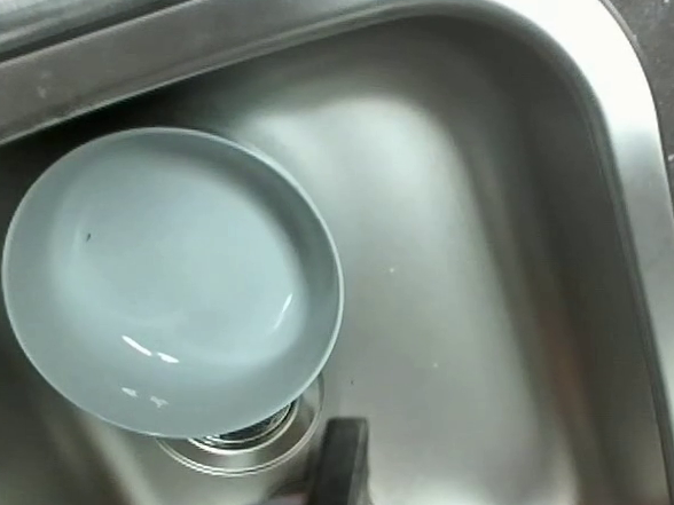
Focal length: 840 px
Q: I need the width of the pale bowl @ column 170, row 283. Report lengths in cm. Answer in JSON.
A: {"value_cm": 19.0}
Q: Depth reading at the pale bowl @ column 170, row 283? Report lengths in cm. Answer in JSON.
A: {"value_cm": 52.4}
